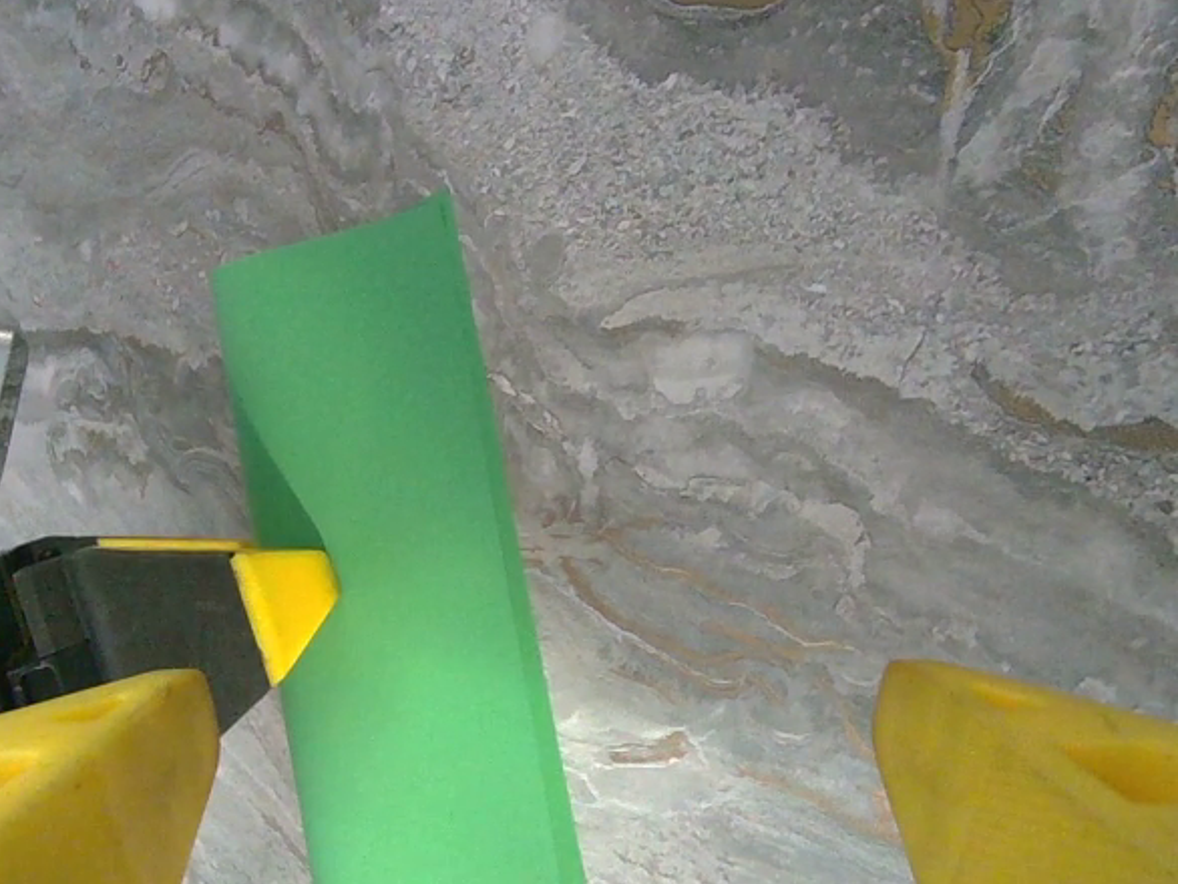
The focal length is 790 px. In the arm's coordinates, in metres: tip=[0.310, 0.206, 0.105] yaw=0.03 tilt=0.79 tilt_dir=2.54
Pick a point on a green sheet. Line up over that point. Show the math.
Green sheet: pixel (429, 776)
Where the gripper would land: (812, 570)
Offset right in the image ≈ -0.116 m
Offset up in the image ≈ -0.077 m
Image right, in the arm's axes = (cos(yaw), sin(yaw)) = (cos(0.03), sin(0.03)) = (1.000, 0.030)
Image up, in the arm's axes = (-sin(yaw), cos(yaw)) = (-0.030, 1.000)
Move = offset right × image right + offset up × image up = -0.116 × (1.000, 0.030) + (-0.077) × (-0.030, 1.000) = (-0.114, -0.080) m
New position = tip + move = (0.310, 0.206) + (-0.114, -0.080) = (0.196, 0.126) m
Length of the move = √((-0.114)² + (-0.080)²) = 0.139 m
Lined up to begin with (within 0.02 m)? 0.139 ≥ 0.02, so no
